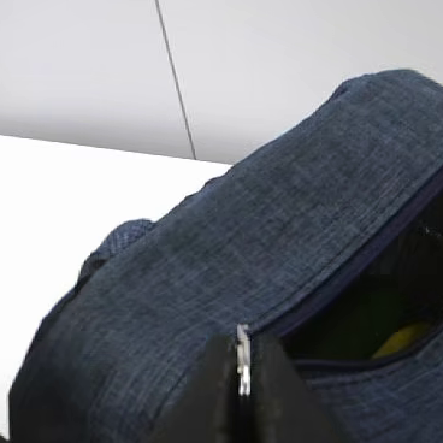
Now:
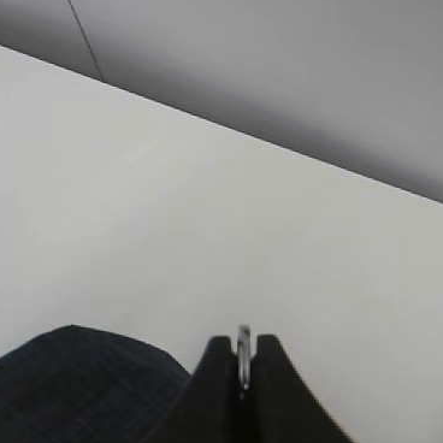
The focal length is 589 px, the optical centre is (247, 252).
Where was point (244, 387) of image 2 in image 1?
on the gripper
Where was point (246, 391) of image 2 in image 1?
on the gripper
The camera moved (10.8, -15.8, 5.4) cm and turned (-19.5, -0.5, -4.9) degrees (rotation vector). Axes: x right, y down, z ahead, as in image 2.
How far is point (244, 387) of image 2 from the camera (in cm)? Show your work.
Match in image 1: it moves with the camera, so can't triangulate
Depth ≈ 10.4 cm
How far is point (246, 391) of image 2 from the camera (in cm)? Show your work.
Match in image 1: it moves with the camera, so can't triangulate
Depth ≈ 10.5 cm
